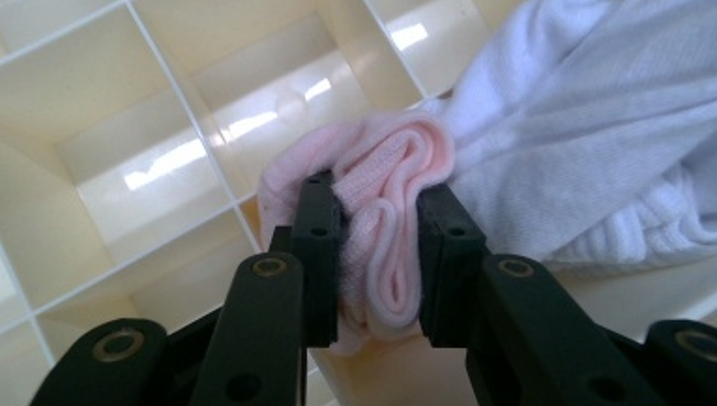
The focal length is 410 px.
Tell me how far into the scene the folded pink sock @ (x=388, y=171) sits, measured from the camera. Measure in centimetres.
That's 8.1 centimetres.
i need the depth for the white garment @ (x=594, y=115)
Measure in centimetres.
It's 8.0 centimetres away.
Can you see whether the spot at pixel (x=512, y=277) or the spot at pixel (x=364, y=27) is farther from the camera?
The spot at pixel (x=364, y=27) is further away.
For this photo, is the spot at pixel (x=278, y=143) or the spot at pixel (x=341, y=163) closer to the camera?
the spot at pixel (x=341, y=163)
